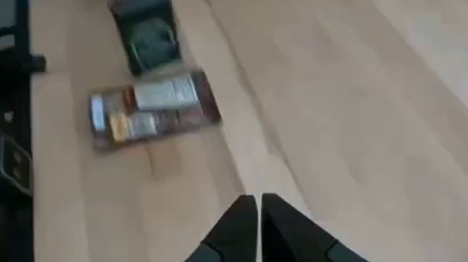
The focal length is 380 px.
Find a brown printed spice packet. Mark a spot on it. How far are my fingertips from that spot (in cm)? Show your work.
Where the fingertips would meet: at (257, 207), depth ≈ 10.9 cm
Brown printed spice packet: at (155, 108), depth ≈ 37.7 cm
Forward = object depth − fingertip depth = 37.7 − 10.9 = 26.8 cm
Right of the fingertips ≈ -7.7 cm
Down from the fingertips ≈ -5.4 cm
Straight-line distance = √(forward² + right² + down²) = √(26.8² + (-7.7)² + (-5.4)²) = 28.4 cm
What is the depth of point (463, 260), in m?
0.287
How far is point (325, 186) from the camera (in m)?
0.329
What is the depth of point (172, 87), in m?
0.397
